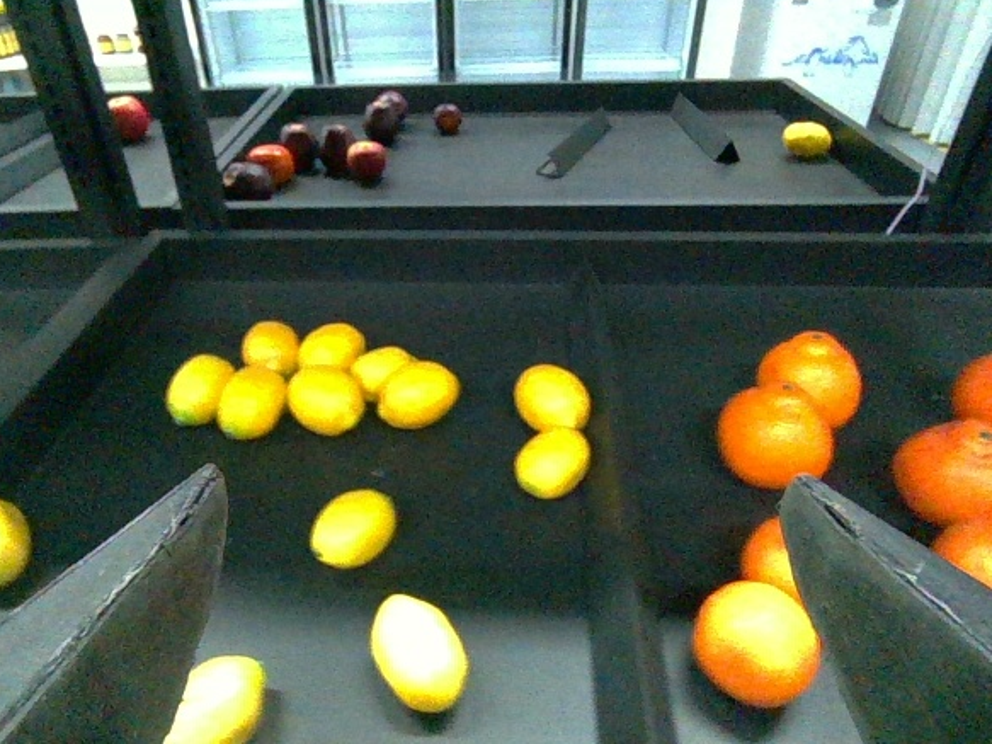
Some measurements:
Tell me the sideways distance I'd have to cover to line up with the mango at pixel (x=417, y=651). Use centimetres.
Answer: 2.9 centimetres left
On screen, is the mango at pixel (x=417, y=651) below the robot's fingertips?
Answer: yes
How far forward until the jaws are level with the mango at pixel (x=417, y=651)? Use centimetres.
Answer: 21.3 centimetres
